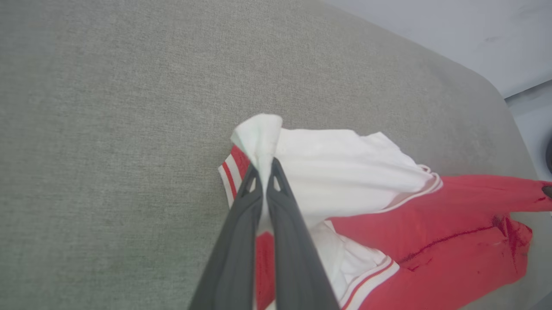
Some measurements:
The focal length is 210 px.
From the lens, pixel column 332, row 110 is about 9.6 in away.
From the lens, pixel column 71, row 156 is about 5.6 in away.
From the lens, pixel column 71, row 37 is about 6.7 in away.
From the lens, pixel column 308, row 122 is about 8.8 in away.
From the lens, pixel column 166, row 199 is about 6.1 in away.
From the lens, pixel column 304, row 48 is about 10.4 in away.
